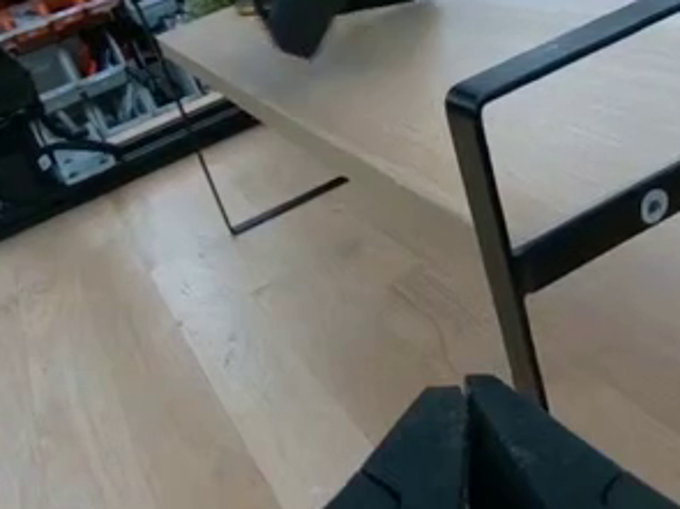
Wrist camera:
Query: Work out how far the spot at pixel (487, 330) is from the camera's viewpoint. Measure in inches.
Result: 14.4in
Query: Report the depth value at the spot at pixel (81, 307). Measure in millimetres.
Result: 528mm
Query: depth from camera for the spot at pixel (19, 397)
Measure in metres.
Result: 0.448m
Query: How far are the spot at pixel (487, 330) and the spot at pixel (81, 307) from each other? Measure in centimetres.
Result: 30.0cm
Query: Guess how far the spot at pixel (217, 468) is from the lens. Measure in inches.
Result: 13.4in
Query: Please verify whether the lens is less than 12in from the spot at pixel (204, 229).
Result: nope
